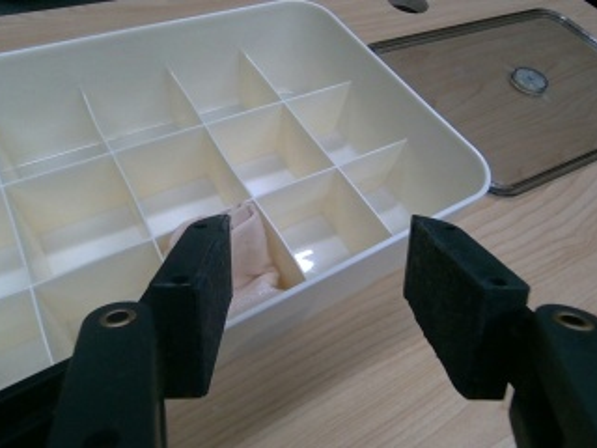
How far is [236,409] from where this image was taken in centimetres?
20.9

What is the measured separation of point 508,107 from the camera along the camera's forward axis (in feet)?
1.27

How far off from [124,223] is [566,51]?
49.9cm

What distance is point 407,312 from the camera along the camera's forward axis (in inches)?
10.03

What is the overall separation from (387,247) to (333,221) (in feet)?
0.29

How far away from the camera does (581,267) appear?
0.971 ft

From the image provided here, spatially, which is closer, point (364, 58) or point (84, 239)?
point (84, 239)

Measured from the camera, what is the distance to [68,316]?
0.688 ft

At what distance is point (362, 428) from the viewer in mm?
214

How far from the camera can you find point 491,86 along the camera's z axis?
401 mm

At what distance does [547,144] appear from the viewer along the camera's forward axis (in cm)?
36.5

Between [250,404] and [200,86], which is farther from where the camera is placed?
[200,86]

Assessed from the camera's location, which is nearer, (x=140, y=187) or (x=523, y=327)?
(x=523, y=327)

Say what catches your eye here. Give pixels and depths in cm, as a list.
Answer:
- box (446, 148): 24.3 cm
- lid (575, 140): 37.5 cm

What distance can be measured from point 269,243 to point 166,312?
0.15 metres

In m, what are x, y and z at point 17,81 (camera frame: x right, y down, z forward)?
(-0.167, -0.085, 0.233)

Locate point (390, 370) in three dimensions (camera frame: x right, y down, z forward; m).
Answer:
(0.052, 0.084, 0.233)

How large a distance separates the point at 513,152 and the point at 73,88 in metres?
0.34
